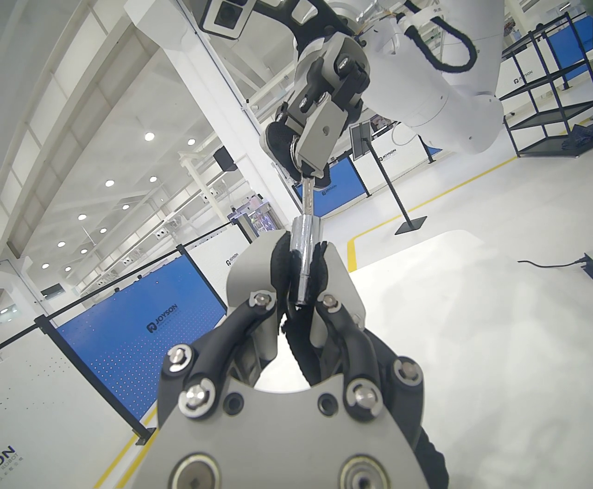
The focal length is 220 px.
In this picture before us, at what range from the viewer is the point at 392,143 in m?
4.546

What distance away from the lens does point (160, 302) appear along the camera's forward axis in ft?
7.437

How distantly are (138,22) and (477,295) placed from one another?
14.426ft

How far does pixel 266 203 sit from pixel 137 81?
3.465m

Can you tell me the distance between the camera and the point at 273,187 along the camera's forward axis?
4971 millimetres

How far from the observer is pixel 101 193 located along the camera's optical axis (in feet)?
17.382

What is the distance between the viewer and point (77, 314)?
1726mm

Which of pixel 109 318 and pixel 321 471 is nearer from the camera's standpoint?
pixel 321 471

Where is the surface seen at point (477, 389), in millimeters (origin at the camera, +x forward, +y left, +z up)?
(253, -238, -174)

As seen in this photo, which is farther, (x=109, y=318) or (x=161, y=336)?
(x=161, y=336)

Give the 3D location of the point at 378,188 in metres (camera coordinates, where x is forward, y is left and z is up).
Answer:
(4.922, -2.117, 1.351)

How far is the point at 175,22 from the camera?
120.87 inches

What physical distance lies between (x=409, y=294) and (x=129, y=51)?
585.9 cm

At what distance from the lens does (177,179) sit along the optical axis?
229.73 inches

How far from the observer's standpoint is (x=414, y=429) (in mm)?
57

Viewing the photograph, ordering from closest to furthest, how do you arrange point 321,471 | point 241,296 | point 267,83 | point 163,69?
point 321,471
point 241,296
point 163,69
point 267,83

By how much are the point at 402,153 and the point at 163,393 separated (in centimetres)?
554.4

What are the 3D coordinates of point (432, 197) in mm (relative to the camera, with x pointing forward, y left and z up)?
(2757, -1898, 650)

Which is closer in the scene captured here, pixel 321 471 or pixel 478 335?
pixel 321 471

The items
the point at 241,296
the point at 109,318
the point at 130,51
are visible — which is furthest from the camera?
the point at 130,51

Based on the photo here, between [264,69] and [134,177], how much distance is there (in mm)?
4021

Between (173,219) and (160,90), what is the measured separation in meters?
2.956

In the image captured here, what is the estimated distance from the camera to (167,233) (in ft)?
19.278
